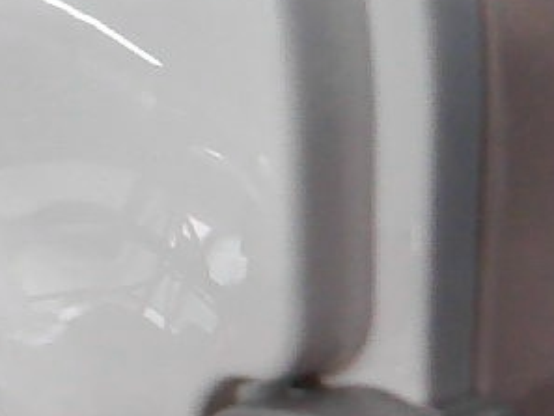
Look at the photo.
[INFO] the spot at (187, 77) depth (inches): 3.6
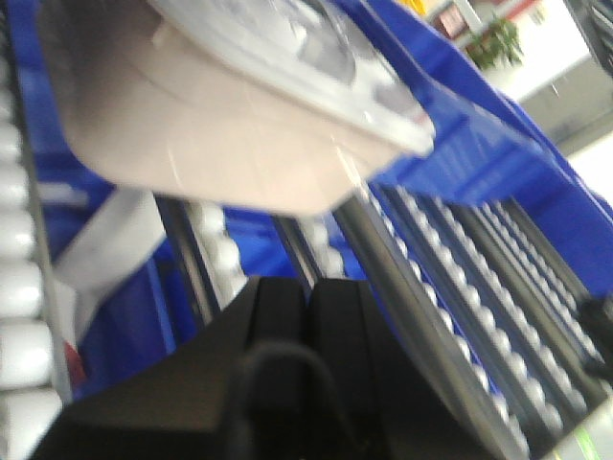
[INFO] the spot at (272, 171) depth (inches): 13.8
